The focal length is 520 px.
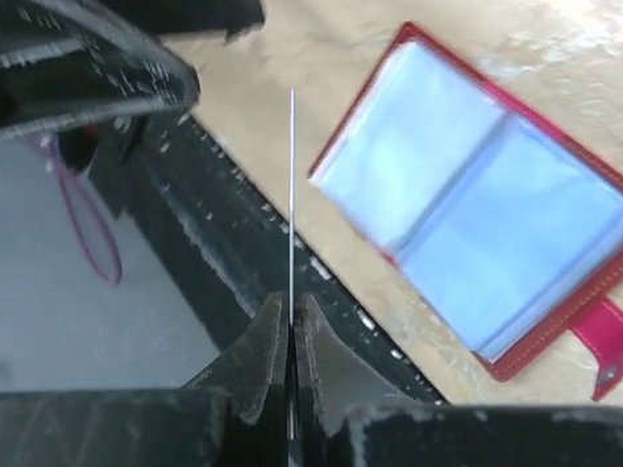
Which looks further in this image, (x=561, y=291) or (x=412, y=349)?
(x=412, y=349)

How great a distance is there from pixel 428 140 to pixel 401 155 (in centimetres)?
1.7

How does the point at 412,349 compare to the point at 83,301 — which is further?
the point at 83,301

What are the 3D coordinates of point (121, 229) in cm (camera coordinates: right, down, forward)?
(-16.6, -0.3, 44.8)

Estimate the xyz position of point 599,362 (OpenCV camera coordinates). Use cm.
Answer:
(12.2, 5.5, 22.0)

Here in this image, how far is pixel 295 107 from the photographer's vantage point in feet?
1.06

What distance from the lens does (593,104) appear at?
219 millimetres

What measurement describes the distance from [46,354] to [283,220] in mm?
384

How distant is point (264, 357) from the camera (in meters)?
0.09

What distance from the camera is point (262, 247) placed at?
0.34m

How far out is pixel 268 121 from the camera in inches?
13.32

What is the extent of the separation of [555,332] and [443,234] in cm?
6.5

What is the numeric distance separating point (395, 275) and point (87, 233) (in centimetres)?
33.0

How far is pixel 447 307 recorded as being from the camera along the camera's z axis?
255 millimetres

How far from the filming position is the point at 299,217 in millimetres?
326

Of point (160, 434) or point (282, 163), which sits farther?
point (282, 163)

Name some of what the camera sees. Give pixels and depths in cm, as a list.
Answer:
- card (426, 140): 26.7 cm

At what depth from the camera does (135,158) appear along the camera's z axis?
0.43 meters
